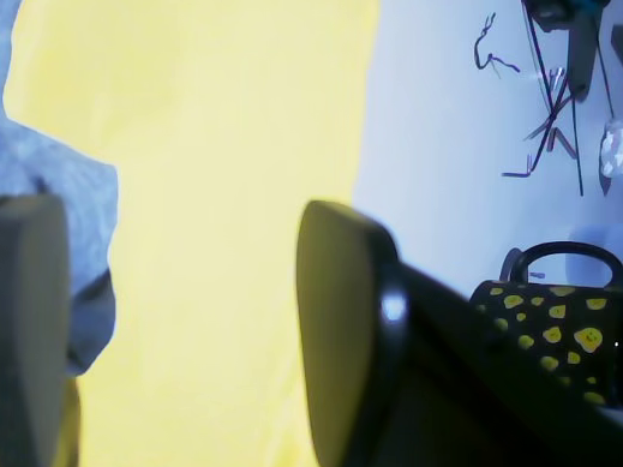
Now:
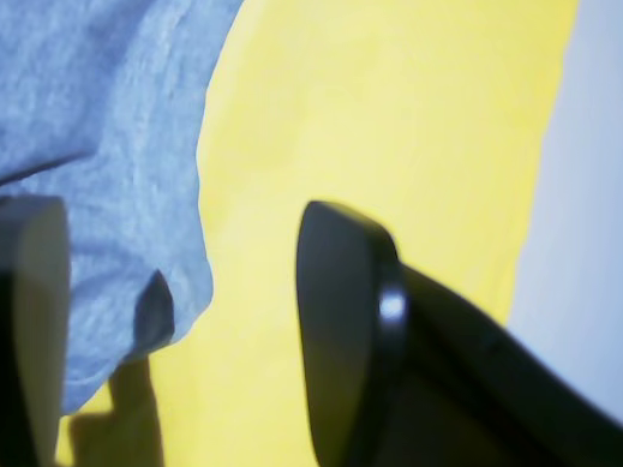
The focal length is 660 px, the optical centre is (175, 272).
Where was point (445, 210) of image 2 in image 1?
[279, 147]
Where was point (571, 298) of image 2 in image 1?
[402, 224]
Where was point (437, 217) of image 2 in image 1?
[271, 154]
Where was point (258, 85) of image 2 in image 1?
[74, 25]
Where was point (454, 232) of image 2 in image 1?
[288, 168]
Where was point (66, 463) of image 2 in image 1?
out of view
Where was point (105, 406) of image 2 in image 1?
out of view
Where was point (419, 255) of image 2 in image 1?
[257, 192]
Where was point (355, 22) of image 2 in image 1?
out of view
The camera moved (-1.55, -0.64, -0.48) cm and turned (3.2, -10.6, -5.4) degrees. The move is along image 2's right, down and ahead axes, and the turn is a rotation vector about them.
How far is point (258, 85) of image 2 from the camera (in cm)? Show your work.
In image 1: (74, 25)
Lens distortion: small
Without the rotation = (74, 25) rotated by (-3.2, 10.6, 5.4) degrees = (219, 66)
Disparity in x = 219 - 258 = -39 px
Pixels from centre = 219 - 175 = 44 px
Depth = (focal length * move right - pixels from centre * move ahead) / disparity = (660 * (-1.55) - 44 * (-0.48)) / (-39) = (-1023 - (-21.12)) / (-39) = -1001.88 / (-39) = 25.7 cm
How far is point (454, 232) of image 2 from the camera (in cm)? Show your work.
In image 1: (288, 168)
Lens distortion: small
Without the rotation = (288, 168) rotated by (-3.2, 10.6, 5.4) degrees = (426, 219)
Disparity in x = 426 - 454 = -28 px
Pixels from centre = 426 - 175 = 251 px
Depth = (focal length * move right - pixels from centre * move ahead) / disparity = (660 * (-1.55) - 251 * (-0.48)) / (-28) = (-1023 - (-120.48)) / (-28) = -902.52 / (-28) = 32.2 cm
